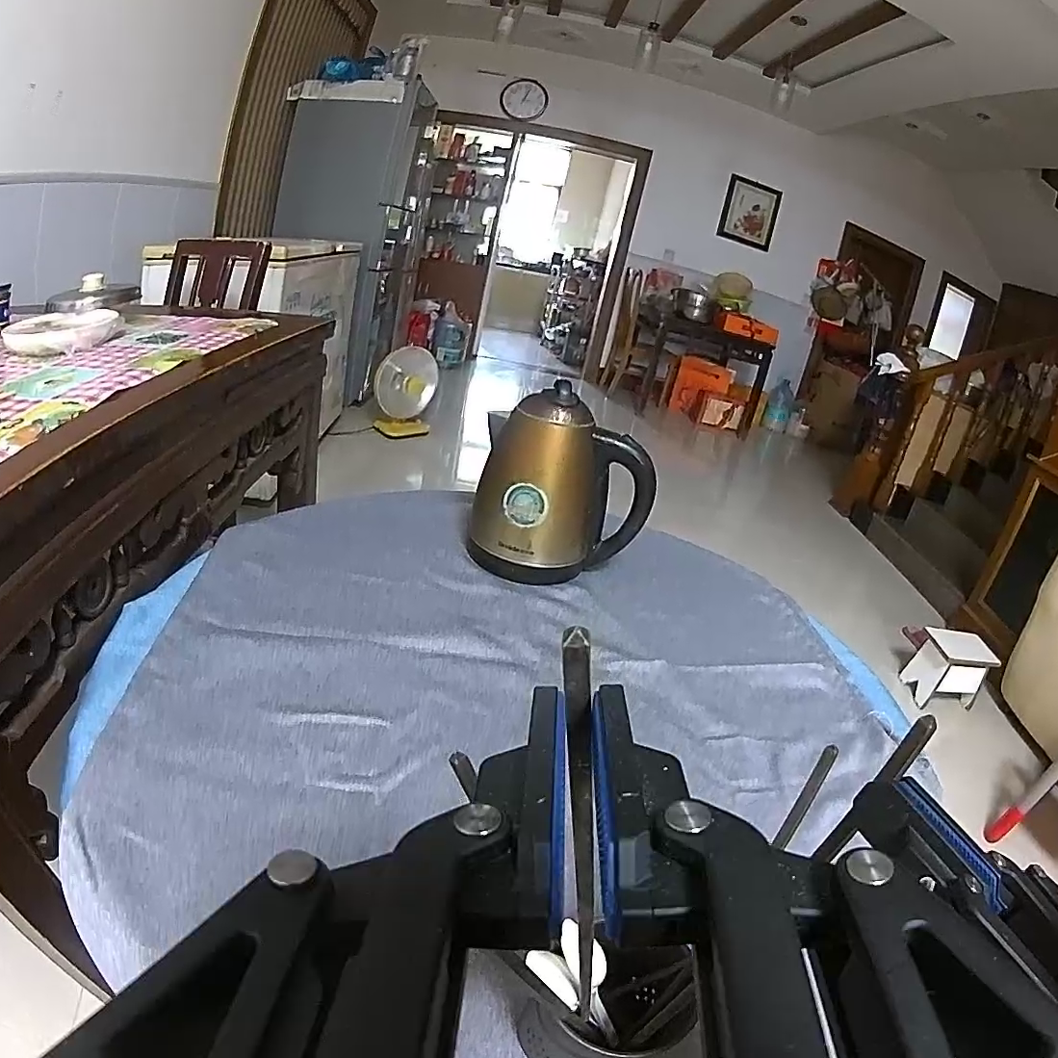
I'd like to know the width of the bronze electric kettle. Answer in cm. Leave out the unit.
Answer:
20.8
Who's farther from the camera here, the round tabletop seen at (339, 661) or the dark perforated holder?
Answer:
round tabletop
